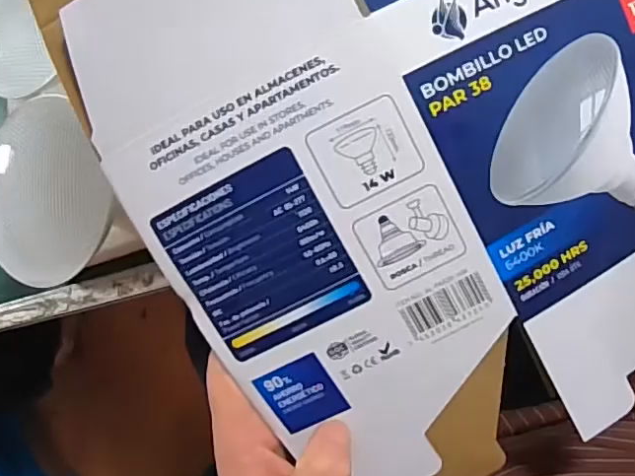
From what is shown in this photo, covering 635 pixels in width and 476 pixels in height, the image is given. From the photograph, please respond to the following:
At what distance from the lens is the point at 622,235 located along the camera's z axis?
0.241 m

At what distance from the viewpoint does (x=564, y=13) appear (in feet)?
0.700

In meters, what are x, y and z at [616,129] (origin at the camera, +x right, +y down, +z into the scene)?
(0.124, -0.044, 0.228)

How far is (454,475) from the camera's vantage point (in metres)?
0.274

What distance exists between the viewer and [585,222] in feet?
0.779

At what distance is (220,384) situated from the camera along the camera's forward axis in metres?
0.258

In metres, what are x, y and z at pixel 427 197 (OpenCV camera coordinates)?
(0.042, -0.015, 0.230)

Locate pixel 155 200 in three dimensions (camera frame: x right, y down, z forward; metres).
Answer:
(-0.064, -0.013, 0.232)

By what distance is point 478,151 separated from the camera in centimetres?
22.6

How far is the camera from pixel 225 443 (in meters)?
0.257

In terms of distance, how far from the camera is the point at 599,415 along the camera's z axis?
258 mm

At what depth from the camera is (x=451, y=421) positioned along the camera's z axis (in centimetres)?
26.4
